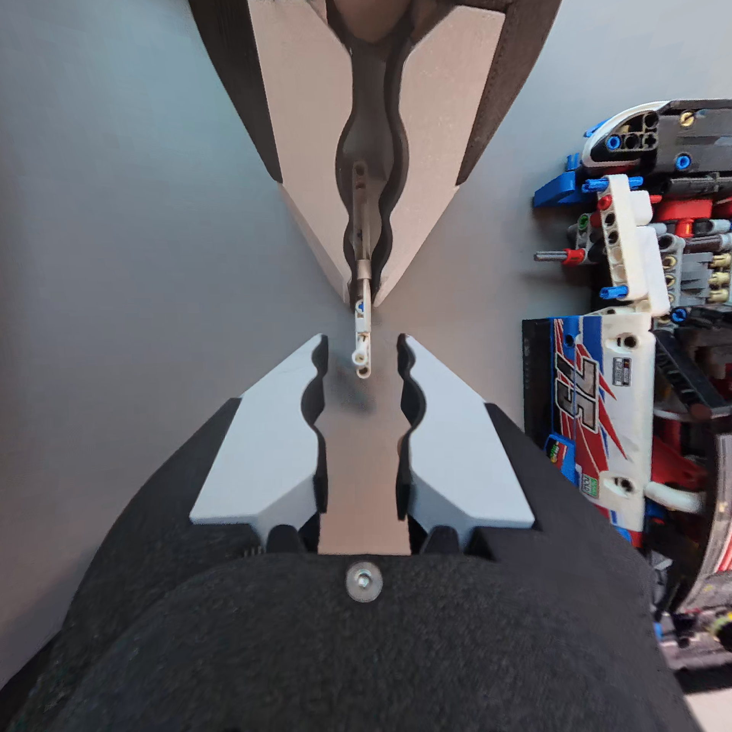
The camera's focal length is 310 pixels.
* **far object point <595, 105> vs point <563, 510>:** Point <595, 105>.
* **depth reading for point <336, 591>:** 48 mm.
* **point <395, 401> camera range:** 169 mm.
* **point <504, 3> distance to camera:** 76 mm.
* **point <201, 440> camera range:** 79 mm.
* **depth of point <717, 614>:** 140 mm.
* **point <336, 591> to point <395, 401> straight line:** 123 mm.
